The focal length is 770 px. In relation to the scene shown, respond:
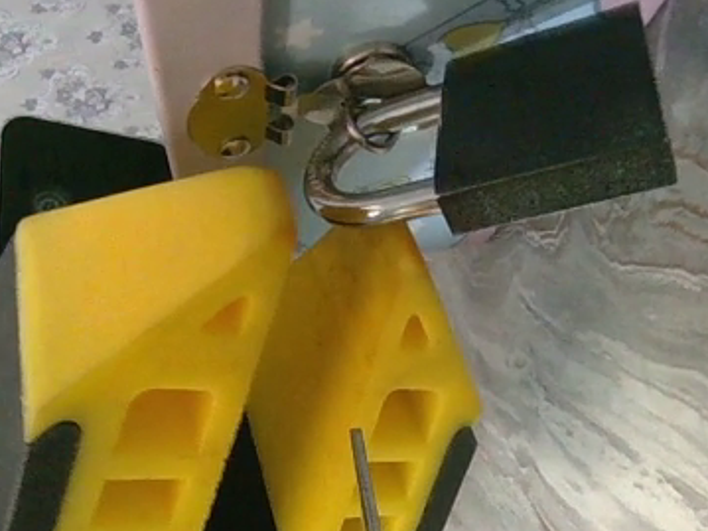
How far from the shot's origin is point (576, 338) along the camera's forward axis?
0.515 ft

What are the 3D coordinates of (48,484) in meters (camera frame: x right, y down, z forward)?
(-0.033, 0.024, 0.083)

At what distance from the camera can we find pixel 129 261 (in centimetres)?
8.5

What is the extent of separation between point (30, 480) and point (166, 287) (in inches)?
0.97

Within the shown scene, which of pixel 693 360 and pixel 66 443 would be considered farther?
pixel 693 360

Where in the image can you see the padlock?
(553, 125)

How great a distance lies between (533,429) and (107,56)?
0.612 meters

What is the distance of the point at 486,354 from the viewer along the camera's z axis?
21.4 cm

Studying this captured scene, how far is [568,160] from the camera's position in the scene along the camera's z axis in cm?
8.5

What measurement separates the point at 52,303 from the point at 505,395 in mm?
143

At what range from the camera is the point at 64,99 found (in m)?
0.685

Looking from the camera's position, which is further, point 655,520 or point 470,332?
point 470,332

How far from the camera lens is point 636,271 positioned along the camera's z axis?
0.431 feet

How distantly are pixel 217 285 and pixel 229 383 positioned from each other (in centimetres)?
1.3

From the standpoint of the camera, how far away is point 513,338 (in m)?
0.192

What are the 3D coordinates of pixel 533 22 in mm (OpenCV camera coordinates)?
(25, -34, 108)

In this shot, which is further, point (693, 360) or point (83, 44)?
point (83, 44)

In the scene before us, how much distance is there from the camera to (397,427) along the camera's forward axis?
0.379ft
